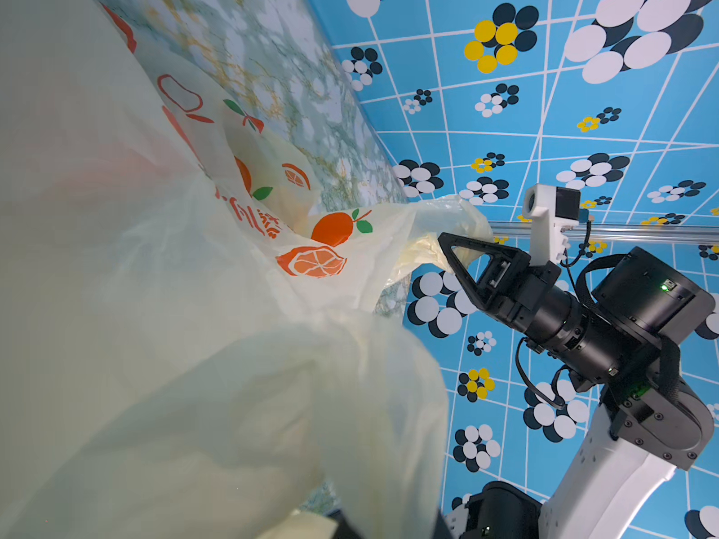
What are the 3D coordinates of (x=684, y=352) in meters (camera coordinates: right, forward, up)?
(0.765, 0.646, -0.186)

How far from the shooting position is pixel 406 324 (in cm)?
96.5

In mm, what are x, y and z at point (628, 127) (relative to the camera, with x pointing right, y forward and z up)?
(516, 513, 253)

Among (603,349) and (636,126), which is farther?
(636,126)

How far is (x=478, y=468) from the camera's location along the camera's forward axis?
30.11 inches

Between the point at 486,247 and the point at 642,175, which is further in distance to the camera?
the point at 642,175

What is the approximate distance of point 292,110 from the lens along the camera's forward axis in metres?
0.441

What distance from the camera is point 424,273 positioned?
996 millimetres

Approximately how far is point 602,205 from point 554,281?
67.9 centimetres

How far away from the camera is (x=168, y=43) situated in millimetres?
293

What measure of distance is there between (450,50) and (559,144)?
309 millimetres

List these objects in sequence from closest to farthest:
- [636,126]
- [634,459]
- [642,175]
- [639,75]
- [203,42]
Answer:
[634,459] < [203,42] < [639,75] < [636,126] < [642,175]

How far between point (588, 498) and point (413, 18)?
630 millimetres

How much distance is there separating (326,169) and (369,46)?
8.73 inches

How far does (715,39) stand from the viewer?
1.169 feet

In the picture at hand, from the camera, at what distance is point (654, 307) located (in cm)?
23.9

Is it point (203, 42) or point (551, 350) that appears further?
point (203, 42)

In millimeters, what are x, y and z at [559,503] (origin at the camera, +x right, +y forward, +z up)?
(220, 326, -241)

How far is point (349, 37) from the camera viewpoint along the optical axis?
0.513 meters

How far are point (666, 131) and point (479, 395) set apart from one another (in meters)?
0.691

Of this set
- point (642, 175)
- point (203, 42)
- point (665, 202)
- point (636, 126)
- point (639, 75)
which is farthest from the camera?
point (665, 202)

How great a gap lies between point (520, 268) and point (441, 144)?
506mm

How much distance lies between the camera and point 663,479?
256mm
